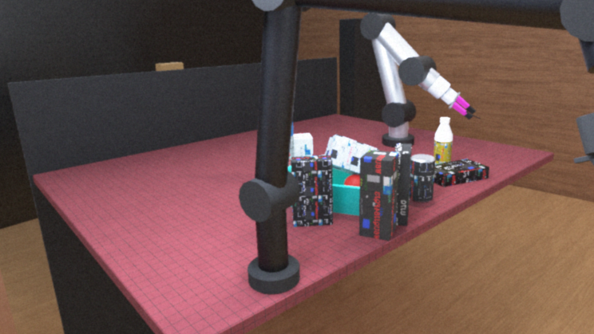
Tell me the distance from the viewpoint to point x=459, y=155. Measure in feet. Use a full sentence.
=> Seen from the camera, point x=459, y=155 lies at a depth of 5 ft.
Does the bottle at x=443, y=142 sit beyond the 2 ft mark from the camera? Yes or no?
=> yes
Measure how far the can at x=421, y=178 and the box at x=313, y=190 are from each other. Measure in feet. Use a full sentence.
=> The vector from the can at x=421, y=178 to the box at x=313, y=190 has a length of 1 ft.
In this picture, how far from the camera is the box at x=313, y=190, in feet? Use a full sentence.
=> The picture puts the box at x=313, y=190 at a depth of 3 ft.
